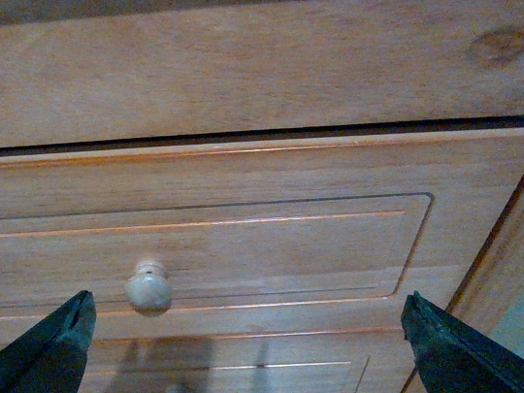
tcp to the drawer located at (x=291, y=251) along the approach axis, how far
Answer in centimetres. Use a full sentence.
Depth-wise, along the approach, the drawer located at (x=291, y=251) lies in front of the fingers by 9.0 centimetres.
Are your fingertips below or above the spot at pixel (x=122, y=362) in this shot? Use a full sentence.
In the shot, the fingertips are above the spot at pixel (x=122, y=362).
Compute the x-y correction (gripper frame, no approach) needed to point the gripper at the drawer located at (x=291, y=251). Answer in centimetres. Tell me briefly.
You'd move 3.2 centimetres right and 4.2 centimetres down.
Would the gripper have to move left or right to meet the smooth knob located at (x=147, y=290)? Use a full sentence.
Aligning the TCP with the smooth knob located at (x=147, y=290) requires a shift to the left.
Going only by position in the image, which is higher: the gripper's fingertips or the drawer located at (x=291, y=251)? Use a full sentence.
In the image, the drawer located at (x=291, y=251) appears higher than the gripper's fingertips.
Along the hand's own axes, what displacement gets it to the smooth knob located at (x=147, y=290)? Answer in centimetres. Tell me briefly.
Go 4.2 centimetres left, 5.7 centimetres down and 7.7 centimetres forward.
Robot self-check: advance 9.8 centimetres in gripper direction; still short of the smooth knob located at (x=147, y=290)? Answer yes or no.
No.
